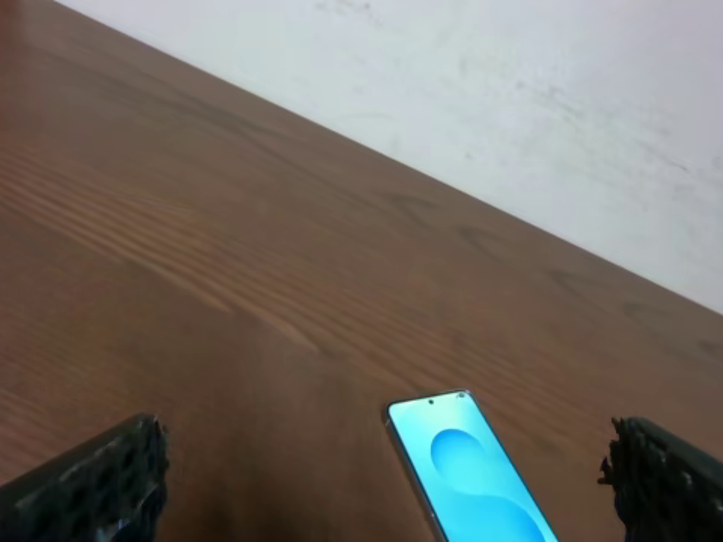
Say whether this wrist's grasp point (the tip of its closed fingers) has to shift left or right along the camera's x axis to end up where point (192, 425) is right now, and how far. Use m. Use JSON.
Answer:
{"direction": "left", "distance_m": 0.091}

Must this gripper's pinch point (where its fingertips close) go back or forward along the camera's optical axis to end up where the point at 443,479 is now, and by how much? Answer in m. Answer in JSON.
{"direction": "forward", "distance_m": 0.177}

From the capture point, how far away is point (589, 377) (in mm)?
409

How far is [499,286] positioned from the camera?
0.469 meters

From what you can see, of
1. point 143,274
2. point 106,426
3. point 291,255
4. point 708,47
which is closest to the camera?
point 106,426

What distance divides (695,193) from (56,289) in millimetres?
634

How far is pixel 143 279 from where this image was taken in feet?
1.043

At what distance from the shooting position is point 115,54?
0.551 m

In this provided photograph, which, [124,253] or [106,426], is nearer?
[106,426]

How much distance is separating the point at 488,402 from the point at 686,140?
16.01 inches

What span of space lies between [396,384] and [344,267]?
0.117 m

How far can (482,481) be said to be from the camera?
279mm

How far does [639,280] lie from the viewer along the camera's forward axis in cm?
60.2

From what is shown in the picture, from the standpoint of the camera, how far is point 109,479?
0.081 metres

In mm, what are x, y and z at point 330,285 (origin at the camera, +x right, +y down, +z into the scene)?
(-23, 11, 380)

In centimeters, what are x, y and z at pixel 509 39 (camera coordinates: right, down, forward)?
(15.9, -24.8, 51.5)

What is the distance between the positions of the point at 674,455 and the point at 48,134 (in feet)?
1.511

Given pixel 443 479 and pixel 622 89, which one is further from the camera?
pixel 622 89

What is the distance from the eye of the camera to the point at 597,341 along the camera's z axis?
1.501ft

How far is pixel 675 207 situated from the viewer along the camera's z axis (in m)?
0.565

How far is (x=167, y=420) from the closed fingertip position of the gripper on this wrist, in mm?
192

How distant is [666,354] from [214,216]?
1.509 ft

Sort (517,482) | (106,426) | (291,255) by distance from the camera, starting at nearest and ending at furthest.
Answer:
(106,426) < (517,482) < (291,255)

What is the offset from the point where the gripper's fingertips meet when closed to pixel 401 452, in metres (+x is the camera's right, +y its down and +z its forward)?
(0.019, 0.071, 0.186)

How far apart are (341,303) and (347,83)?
1.057 ft

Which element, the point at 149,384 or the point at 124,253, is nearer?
the point at 149,384

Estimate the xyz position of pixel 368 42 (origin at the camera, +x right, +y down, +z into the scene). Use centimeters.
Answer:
(0.8, -25.7, 55.0)
